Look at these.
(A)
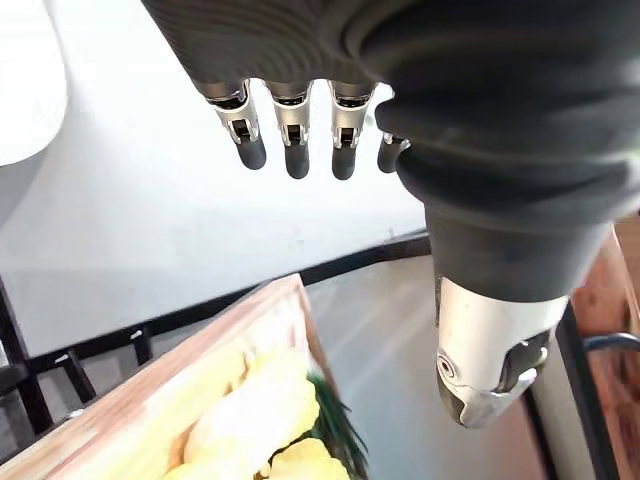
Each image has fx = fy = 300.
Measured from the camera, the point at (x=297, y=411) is 27.6 cm away.
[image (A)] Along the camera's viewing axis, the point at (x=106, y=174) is 59.8 cm out.
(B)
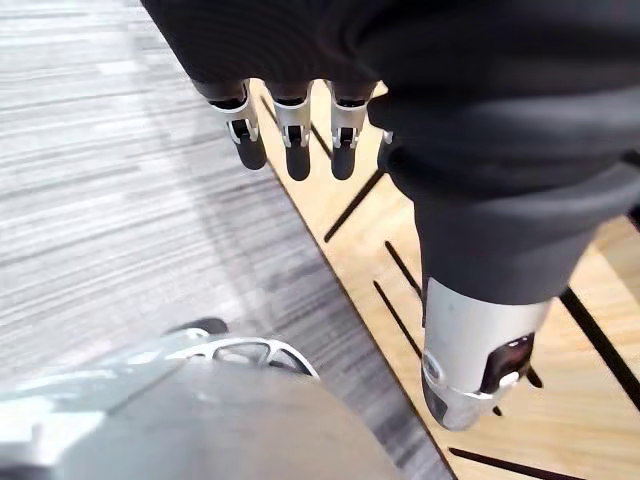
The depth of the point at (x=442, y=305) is 8.3 cm.
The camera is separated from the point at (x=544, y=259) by 6.2 cm.
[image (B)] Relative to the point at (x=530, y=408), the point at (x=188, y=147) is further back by 33.3 cm.
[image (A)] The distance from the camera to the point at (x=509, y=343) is 7.4 cm.
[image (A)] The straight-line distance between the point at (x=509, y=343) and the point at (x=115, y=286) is 69.1 cm.
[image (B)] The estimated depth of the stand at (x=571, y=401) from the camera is 28.7 cm.
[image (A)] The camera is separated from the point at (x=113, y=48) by 61.6 cm.
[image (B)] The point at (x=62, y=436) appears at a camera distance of 15.7 cm.
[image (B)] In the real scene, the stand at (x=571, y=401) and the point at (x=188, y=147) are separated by 74.8 cm, point to point.
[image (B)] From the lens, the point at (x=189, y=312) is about 51.9 cm away.
